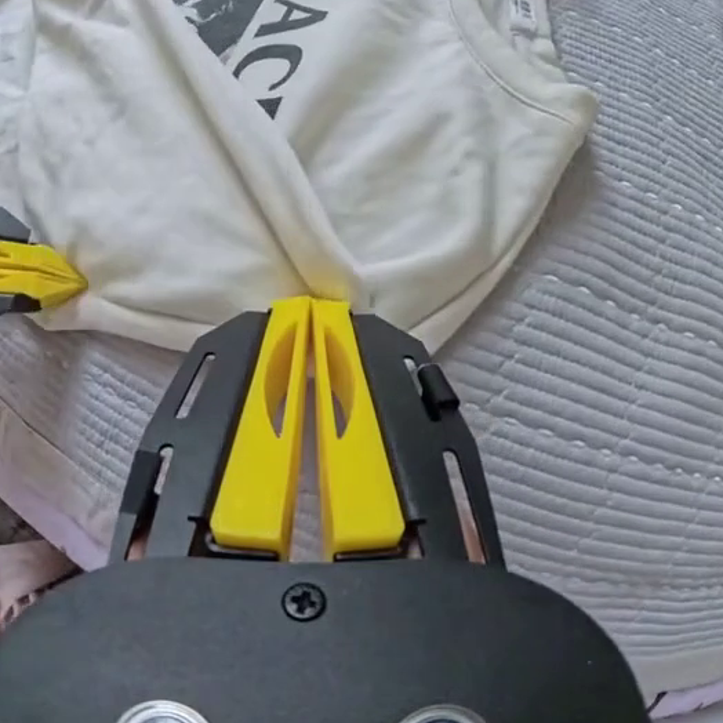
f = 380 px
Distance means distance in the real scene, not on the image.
I'm wondering how far point 24,335 is from point 199,599.
20.8 cm
If I'm looking through this camera, how far away is point 199,599?
4.7 cm
Guess how far point 329,57 is from the lens.
15.3 cm
Point 236,69 — depth?
15.5 cm
Tell me how far into the scene point 497,209 sits, measured from the camera.
14.1 cm
